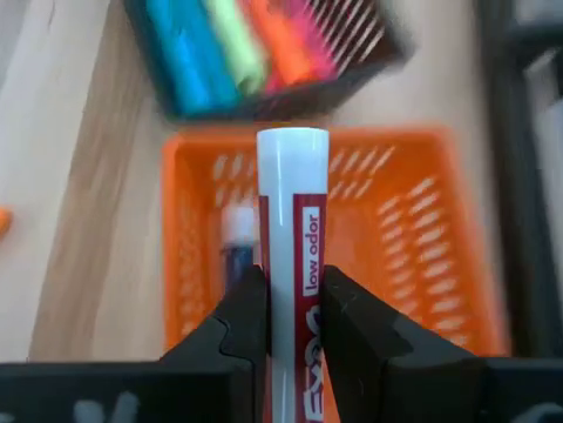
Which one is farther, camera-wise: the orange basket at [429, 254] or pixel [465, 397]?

the orange basket at [429, 254]

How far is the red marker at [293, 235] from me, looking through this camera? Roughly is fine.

89 mm

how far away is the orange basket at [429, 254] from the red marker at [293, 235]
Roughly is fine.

96 mm

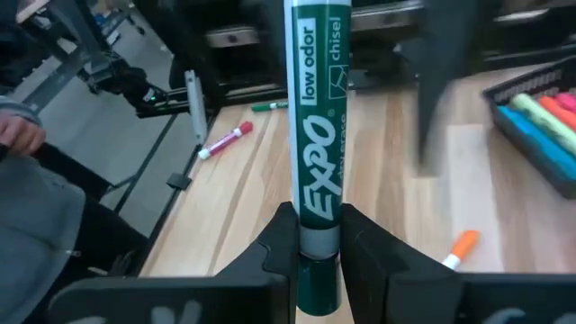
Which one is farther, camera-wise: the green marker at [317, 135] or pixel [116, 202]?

pixel [116, 202]

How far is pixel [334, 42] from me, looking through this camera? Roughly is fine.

73 mm

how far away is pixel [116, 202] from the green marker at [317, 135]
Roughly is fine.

2273 mm

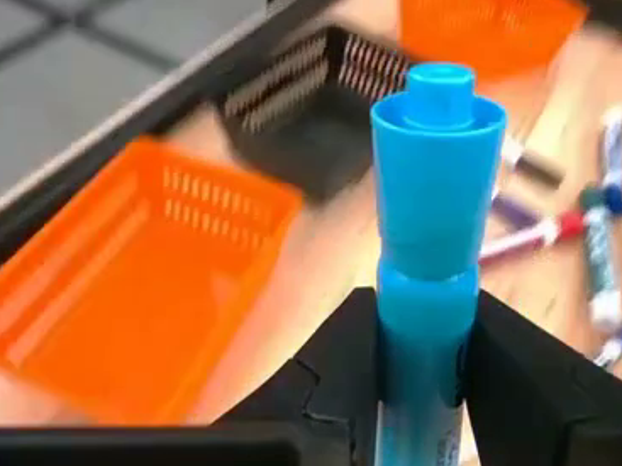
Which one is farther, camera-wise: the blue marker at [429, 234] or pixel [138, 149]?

pixel [138, 149]

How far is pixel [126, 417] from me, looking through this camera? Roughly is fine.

285 mm

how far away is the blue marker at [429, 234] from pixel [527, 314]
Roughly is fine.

294 mm

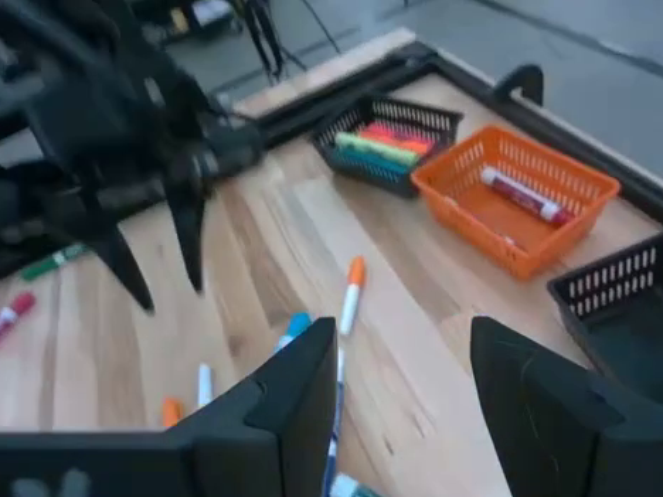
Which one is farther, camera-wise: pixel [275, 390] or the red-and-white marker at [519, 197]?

the red-and-white marker at [519, 197]

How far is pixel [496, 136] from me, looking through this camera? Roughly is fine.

467 mm

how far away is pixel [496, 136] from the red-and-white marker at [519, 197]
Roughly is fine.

70 mm

